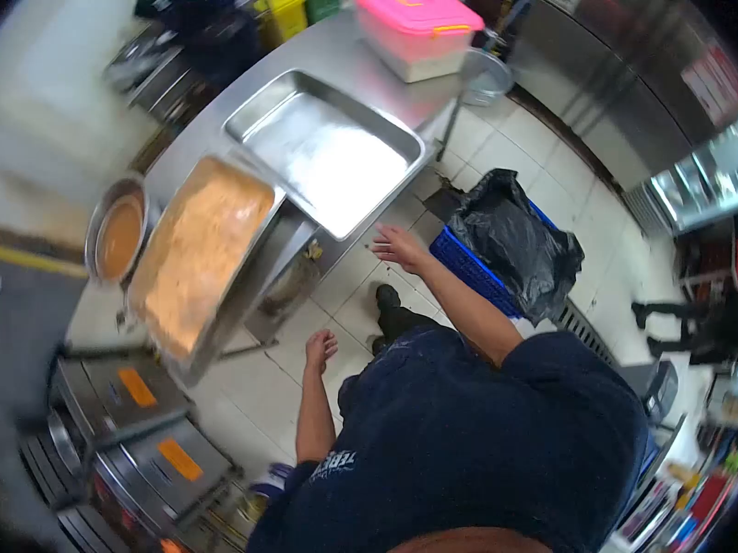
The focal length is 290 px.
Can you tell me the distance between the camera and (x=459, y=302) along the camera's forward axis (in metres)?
0.489

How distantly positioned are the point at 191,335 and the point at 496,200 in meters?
1.245

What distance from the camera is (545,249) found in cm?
105.4

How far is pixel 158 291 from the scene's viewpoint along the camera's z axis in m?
0.680

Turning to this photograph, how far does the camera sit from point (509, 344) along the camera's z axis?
40.9cm

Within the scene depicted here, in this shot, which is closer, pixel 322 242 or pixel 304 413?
pixel 304 413

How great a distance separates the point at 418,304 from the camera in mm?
1415

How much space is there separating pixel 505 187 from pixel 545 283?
0.458m

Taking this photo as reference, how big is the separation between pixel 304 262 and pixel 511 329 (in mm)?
1005

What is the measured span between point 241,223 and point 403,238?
1.368 ft

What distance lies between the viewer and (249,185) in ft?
2.248

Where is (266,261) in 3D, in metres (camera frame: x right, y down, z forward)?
(-0.263, -0.040, 0.698)

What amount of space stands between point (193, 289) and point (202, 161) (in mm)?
371

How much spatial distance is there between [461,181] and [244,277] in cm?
130.5

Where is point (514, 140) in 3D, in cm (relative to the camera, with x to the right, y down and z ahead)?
(94.0, -87.1, 150.9)

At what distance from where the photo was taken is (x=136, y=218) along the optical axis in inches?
24.76

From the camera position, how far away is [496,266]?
108.1 cm

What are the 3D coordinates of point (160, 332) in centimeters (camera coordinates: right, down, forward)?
(-59.3, 16.0, 63.9)

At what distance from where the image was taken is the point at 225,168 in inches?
27.01
